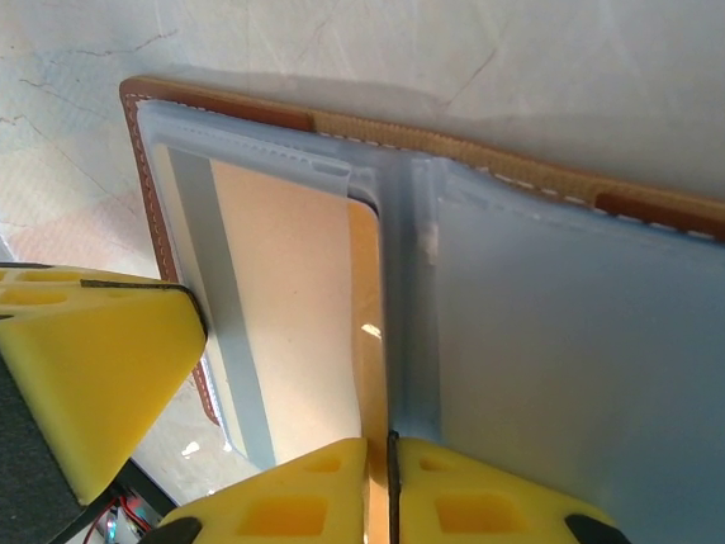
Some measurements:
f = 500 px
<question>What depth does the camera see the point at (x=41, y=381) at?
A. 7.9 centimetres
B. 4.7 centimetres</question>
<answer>A</answer>
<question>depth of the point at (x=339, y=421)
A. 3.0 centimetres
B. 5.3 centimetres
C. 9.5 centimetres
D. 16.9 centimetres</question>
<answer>C</answer>
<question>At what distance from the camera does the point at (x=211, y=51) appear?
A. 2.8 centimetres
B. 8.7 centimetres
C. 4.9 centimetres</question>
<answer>B</answer>
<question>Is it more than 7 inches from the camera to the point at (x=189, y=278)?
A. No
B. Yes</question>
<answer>A</answer>
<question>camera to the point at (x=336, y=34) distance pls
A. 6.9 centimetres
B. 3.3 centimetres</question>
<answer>A</answer>
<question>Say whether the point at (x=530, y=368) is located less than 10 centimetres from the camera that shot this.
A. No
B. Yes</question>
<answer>B</answer>
